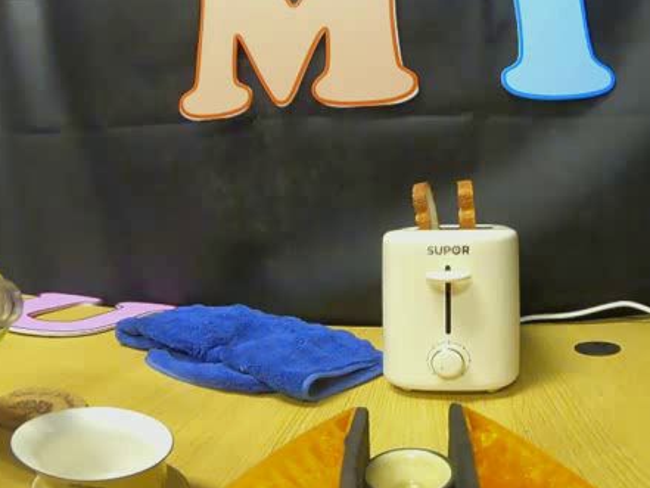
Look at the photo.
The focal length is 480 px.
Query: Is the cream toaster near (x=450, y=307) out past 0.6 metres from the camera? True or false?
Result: False.
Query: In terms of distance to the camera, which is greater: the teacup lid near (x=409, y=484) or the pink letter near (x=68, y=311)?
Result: The pink letter.
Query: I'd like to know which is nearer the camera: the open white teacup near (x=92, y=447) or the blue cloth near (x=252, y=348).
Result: The open white teacup.
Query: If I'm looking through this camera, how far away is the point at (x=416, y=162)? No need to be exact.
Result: Roughly 65 centimetres.
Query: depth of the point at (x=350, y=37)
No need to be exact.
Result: Roughly 64 centimetres.
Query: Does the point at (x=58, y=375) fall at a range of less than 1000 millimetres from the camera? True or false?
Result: True.
